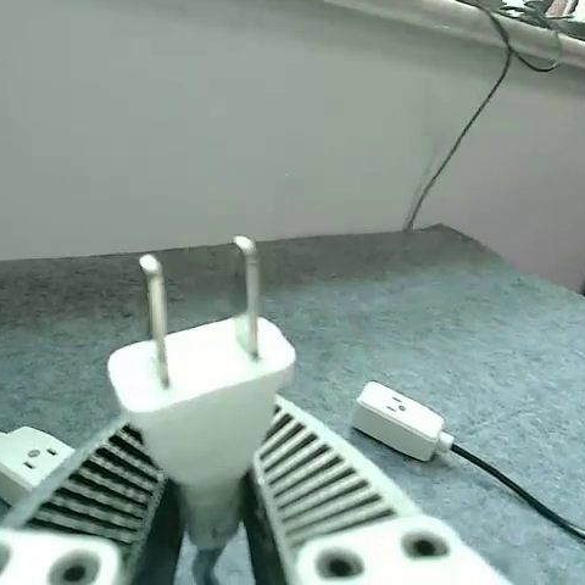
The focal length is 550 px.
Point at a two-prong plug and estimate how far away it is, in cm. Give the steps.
Position in the image: (195, 389)
Endpoints: (131, 420), (294, 359)
Apparent size = √((294 - 131)² + (420 - 359)²) = 174 px
True size ≈ 2.5 cm
Distance = focal length · true size / apparent size = 550 · 2.5 / 174 = 7.9 cm
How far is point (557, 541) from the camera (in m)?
0.302
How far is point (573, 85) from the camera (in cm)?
74.2
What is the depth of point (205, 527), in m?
0.102
